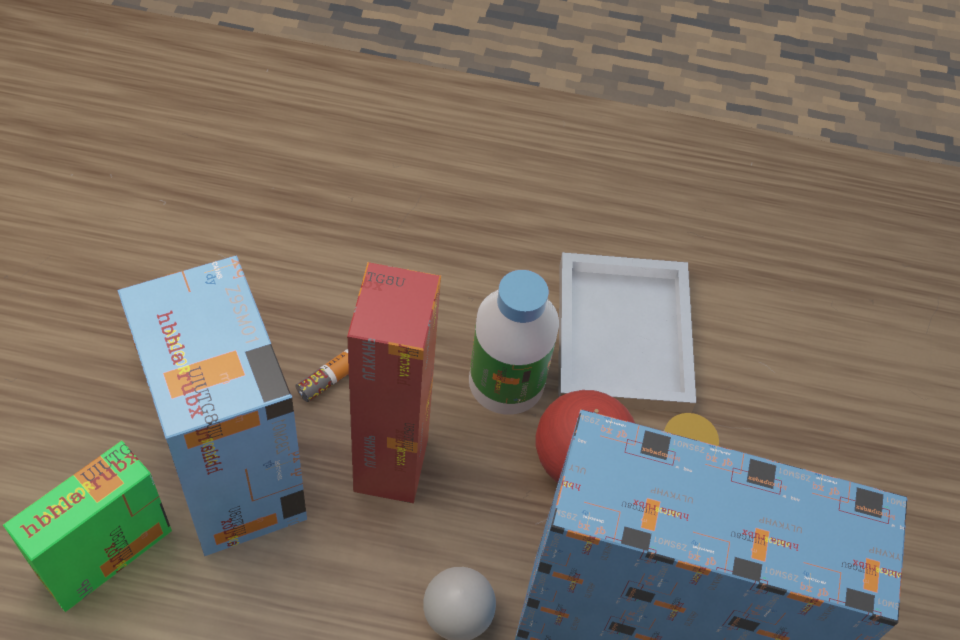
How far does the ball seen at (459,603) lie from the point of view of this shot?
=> The depth of the ball seen at (459,603) is 68.2 cm.
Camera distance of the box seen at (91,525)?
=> From where the picture was taken, the box seen at (91,525) is about 65.7 cm away.
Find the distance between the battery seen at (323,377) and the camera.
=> Along the camera's viewing axis, the battery seen at (323,377) is 78.7 cm out.
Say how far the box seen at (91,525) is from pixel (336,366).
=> The 3D distance between the box seen at (91,525) and pixel (336,366) comes to 19.7 cm.
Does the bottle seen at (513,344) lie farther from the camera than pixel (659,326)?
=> nope
